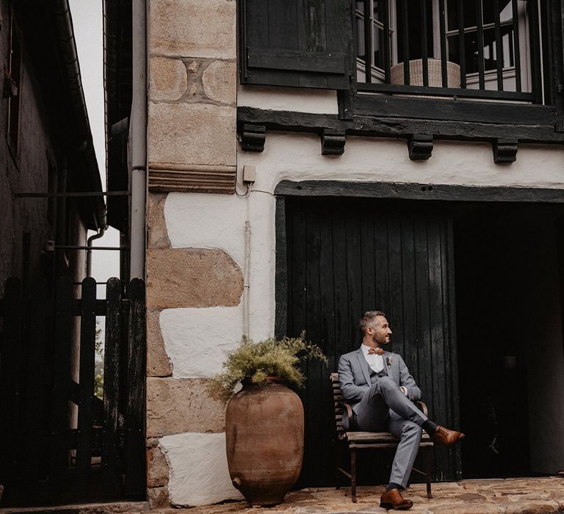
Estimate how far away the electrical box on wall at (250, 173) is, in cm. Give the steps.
Edge pixels: (249, 165), (249, 184)
Physical size ≈ 14.5 cm
Size in pixels = 184 − 165 = 19 px
Focal length ≈ 790 px
Depth = focal length × physical size ÷ size in pixels = 790 × 14.5 ÷ 19 = 602.9 cm
